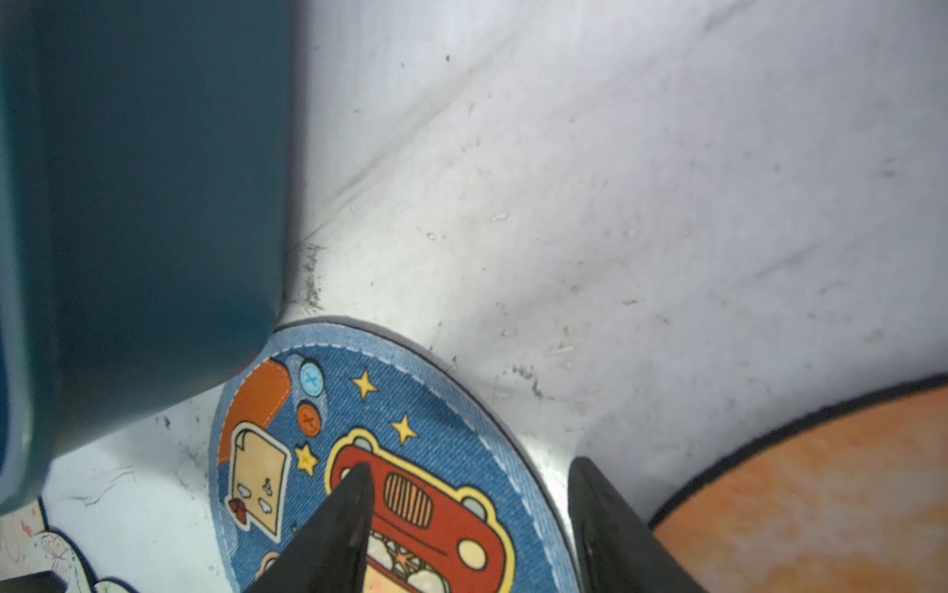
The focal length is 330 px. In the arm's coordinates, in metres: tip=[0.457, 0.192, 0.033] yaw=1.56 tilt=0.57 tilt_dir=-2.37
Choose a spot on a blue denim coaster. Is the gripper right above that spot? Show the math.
Blue denim coaster: pixel (435, 463)
Where the gripper would land: (488, 456)
Error right in the picture ~ -0.019 m
Error up in the picture ~ -0.006 m
Picture right, in the arm's axes = (cos(yaw), sin(yaw)) = (cos(1.56), sin(1.56)) = (0.011, 1.000)
Picture up, in the arm's axes = (-sin(yaw), cos(yaw)) = (-1.000, 0.011)
Move = error right * picture right + error up * picture up = -0.019 * (0.011, 1.000) + (-0.006) * (-1.000, 0.011) = (0.006, -0.019) m
Goal = tip + move = (0.457, 0.192) + (0.006, -0.019) = (0.463, 0.173) m
Length of the move = sqrt(0.006**2 + (-0.019)**2) = 0.01992 m
Lined up (within 0.02 m)? 0.01992 < 0.02, so yes
